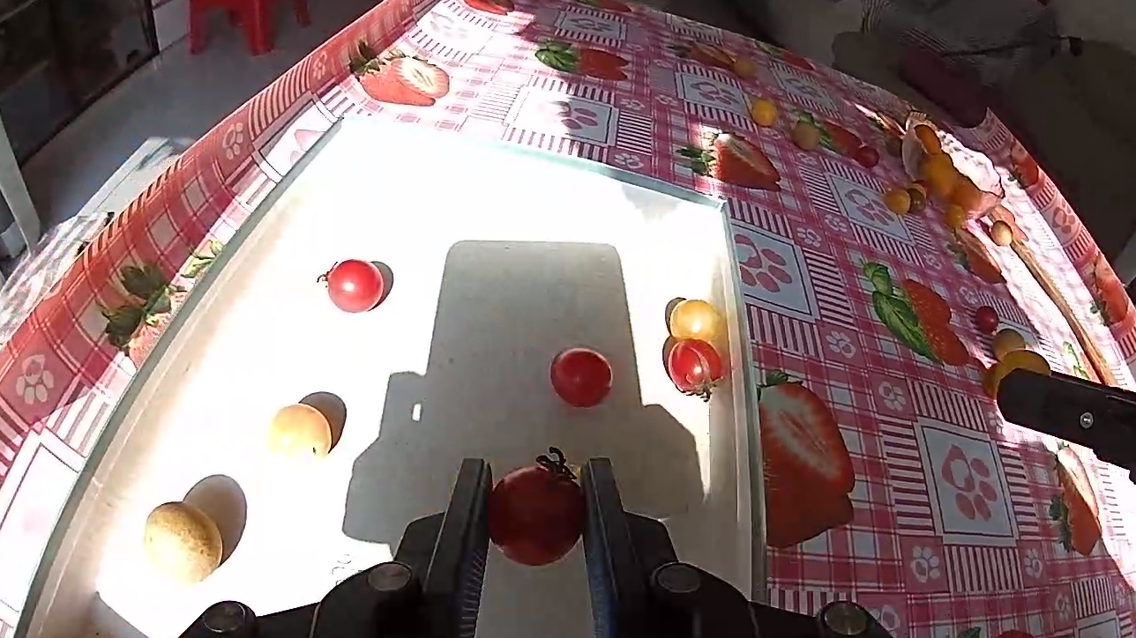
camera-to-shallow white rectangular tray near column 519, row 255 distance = 26 cm
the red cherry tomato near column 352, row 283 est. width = 2 cm
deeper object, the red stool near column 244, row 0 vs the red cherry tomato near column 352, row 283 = The red stool
